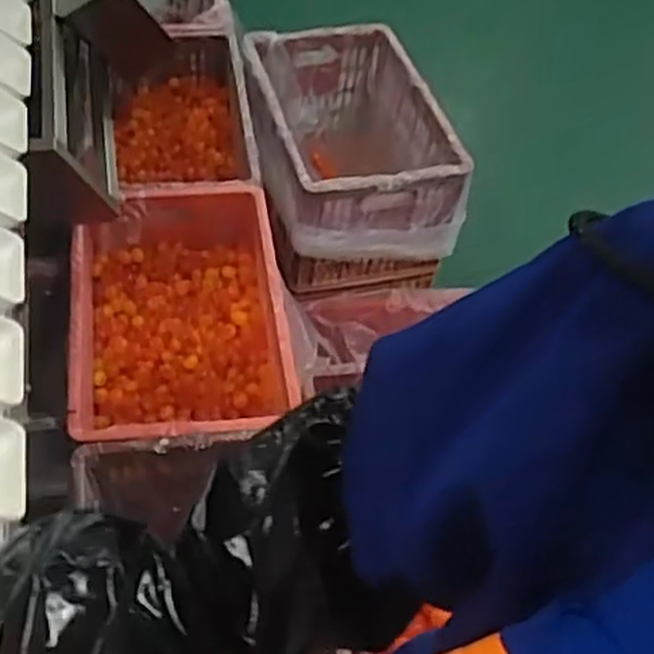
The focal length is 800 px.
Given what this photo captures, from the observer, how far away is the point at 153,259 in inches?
53.07

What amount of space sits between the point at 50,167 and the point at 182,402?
1.251 ft

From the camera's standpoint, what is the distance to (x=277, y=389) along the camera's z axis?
4.039ft

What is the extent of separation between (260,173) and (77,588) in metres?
1.014

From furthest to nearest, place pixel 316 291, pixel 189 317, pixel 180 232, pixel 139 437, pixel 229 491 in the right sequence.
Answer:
pixel 316 291, pixel 180 232, pixel 189 317, pixel 139 437, pixel 229 491

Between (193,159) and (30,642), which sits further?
(193,159)

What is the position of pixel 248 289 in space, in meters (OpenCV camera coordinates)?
(-0.127, -0.060, 1.299)

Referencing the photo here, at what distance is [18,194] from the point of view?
0.790 meters

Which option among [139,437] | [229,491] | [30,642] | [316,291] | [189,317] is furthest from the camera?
[316,291]

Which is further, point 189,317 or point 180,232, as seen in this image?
point 180,232

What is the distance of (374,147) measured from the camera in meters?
1.694

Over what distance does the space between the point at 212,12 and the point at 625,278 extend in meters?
1.520

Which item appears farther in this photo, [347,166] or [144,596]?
[347,166]

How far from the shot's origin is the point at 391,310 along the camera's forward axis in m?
1.514

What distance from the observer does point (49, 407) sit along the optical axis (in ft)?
3.595

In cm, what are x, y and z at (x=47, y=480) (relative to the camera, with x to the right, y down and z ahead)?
(-41.3, 22.7, 114.6)

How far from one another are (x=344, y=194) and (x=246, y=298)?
0.252m

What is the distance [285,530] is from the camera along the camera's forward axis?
383 millimetres

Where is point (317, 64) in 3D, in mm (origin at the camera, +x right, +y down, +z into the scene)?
(-22, -534, 1683)

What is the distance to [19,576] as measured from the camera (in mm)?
385

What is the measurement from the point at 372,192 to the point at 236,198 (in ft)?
0.764

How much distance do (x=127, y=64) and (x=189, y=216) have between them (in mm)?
374

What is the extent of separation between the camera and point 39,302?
122.7 cm
